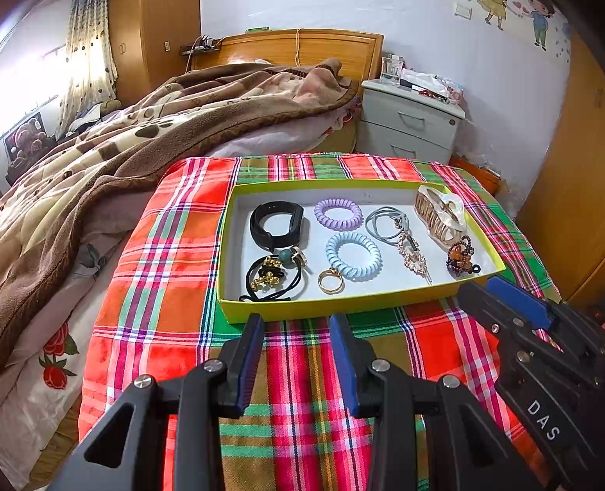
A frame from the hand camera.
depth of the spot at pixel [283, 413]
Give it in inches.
5.2 in
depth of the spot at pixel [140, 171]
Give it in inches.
14.9 in
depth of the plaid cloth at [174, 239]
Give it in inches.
9.3 in
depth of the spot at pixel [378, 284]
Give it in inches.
8.2 in
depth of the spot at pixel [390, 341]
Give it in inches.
6.7 in
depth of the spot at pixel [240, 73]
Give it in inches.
41.4 in
